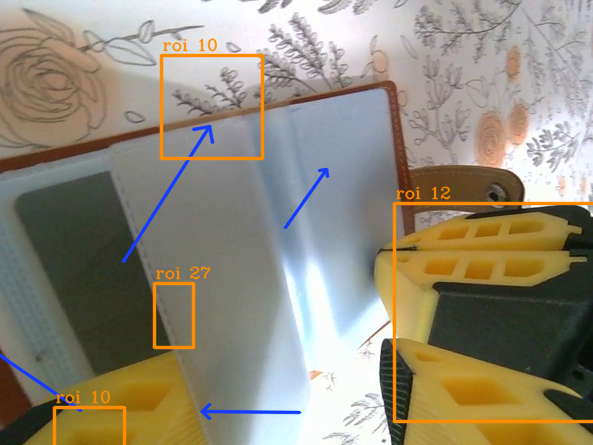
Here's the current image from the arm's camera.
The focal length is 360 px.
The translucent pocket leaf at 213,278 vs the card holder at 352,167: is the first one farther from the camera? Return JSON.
{"answer": false}
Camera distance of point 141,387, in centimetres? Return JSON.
{"answer_cm": 7.1}
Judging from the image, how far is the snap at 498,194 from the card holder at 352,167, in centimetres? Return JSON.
{"answer_cm": 5.8}
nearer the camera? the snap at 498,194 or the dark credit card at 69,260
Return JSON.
{"answer": "dark credit card"}
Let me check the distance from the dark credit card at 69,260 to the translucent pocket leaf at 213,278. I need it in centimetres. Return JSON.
{"answer_cm": 3.6}
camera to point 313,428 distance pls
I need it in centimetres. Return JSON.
{"answer_cm": 14.9}
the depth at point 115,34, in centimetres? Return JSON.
{"answer_cm": 9.0}
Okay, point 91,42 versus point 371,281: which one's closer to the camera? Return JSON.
{"answer": "point 91,42"}
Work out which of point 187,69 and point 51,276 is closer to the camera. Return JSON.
{"answer": "point 51,276"}
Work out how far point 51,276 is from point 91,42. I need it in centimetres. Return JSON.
{"answer_cm": 5.7}
